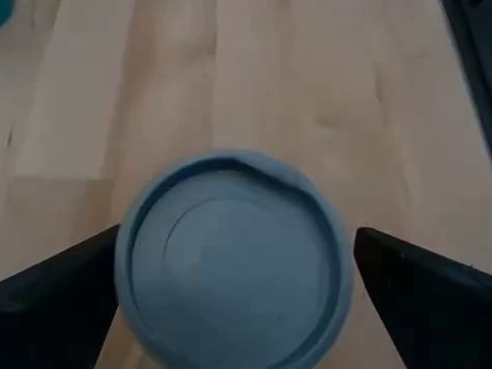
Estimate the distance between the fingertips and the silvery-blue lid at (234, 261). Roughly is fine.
21 mm
